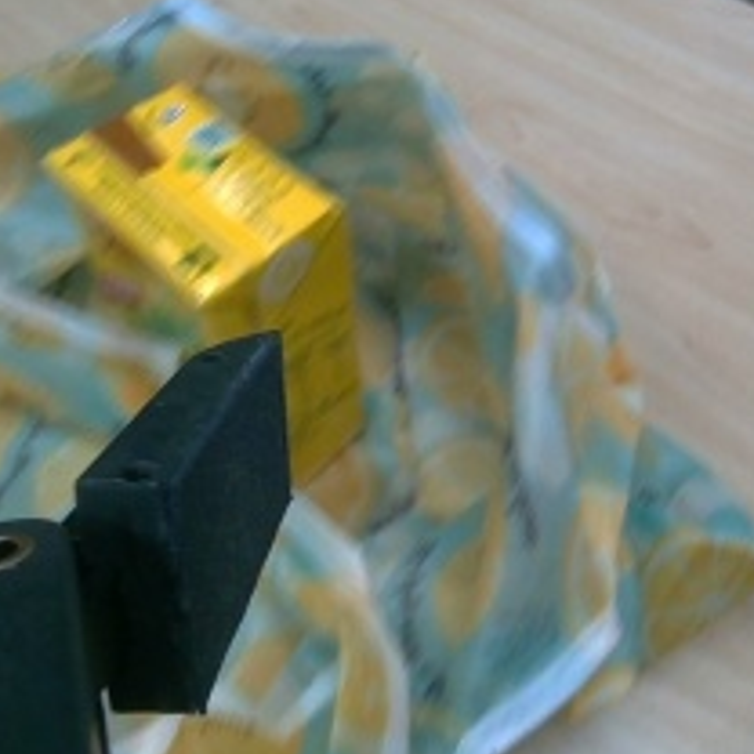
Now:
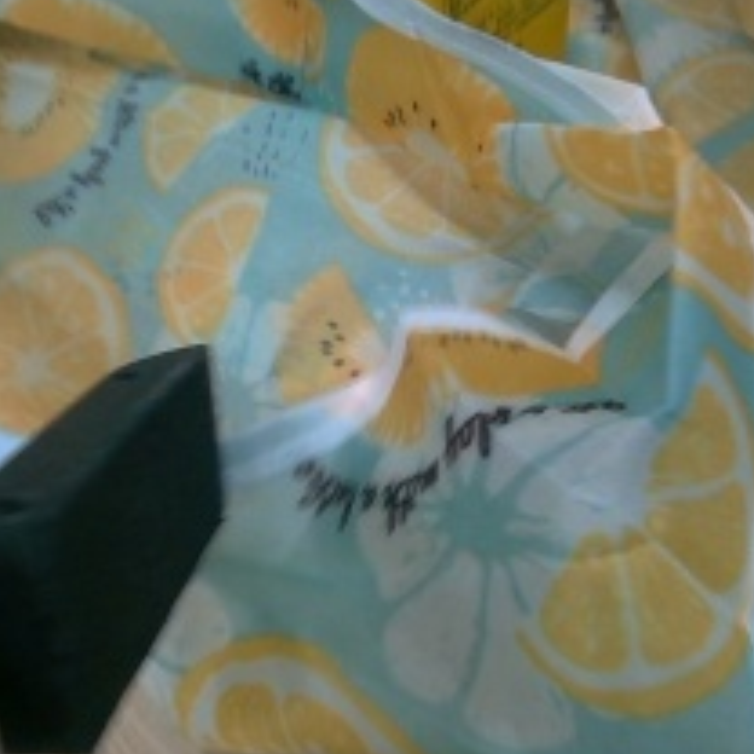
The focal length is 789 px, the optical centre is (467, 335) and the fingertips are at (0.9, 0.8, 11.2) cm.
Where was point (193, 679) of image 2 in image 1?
out of view
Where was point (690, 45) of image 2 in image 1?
[446, 430]
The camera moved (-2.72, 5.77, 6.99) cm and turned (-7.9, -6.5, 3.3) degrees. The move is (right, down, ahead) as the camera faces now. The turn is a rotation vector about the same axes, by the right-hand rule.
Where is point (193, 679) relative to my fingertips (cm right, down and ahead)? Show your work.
Same point in image 1: out of view, so can't triangulate
Depth by eye ≈ 10.3 cm
Right of the camera = (x - centre x) × depth / focal length = (193 - 467) × 10.3 / 789 = -3.6 cm
Down from the camera = (y - centre y) × depth / focal length = (679 - 335) × 10.3 / 789 = 4.5 cm
From the fingertips = (right, down, depth) - fingertips = (-3.6, 4.5, 10.3) - (0.9, 0.8, 11.2) = (-4.5, 3.7, -0.9) cm
If I closed now, would that point be between the fingertips? no
